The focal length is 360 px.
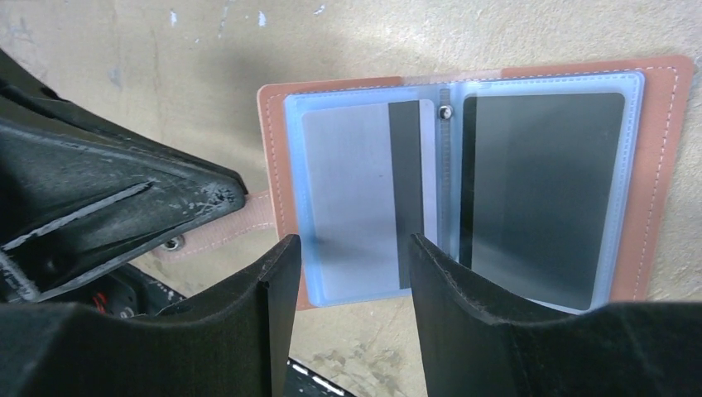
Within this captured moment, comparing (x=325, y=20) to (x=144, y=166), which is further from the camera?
(x=325, y=20)

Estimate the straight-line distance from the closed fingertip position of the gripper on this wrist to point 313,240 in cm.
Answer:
1.9

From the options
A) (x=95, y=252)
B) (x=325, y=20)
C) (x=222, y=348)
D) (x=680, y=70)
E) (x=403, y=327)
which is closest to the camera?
(x=222, y=348)

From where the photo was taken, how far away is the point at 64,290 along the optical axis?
131 millimetres

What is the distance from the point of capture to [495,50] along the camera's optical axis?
14.1 centimetres

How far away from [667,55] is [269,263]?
5.75 inches

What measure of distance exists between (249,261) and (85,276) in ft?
0.428

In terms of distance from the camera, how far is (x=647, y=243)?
0.449 feet

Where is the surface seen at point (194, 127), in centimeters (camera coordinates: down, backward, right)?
(-5.2, -24.0, -10.9)

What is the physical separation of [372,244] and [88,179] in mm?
111

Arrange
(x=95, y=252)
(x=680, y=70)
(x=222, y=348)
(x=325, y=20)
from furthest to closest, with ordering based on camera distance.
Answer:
(x=325, y=20) → (x=95, y=252) → (x=680, y=70) → (x=222, y=348)

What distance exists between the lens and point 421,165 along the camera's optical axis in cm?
14.8

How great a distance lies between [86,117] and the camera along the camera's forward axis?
0.450 ft

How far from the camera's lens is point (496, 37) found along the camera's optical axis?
5.49 inches

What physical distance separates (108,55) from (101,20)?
2.3cm

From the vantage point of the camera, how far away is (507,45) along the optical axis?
13.8 centimetres

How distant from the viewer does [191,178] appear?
138 mm

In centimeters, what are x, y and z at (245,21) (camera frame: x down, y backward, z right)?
(-10.0, -19.3, -6.1)

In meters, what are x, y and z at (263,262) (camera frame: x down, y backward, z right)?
(0.018, -0.111, -0.029)

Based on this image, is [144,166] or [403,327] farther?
[403,327]

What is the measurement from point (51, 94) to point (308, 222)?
4.39 inches

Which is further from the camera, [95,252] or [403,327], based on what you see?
[403,327]

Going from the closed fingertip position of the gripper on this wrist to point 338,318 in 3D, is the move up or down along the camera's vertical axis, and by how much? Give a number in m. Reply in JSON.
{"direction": "down", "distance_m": 0.059}

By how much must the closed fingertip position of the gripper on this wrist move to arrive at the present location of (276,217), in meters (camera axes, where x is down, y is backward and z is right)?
(-0.010, -0.004, -0.033)

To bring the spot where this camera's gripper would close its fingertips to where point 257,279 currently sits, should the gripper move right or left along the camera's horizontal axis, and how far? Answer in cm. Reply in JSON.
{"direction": "left", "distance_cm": 2.5}

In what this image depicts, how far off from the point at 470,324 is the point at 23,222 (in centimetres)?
15.4

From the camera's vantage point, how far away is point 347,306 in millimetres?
226
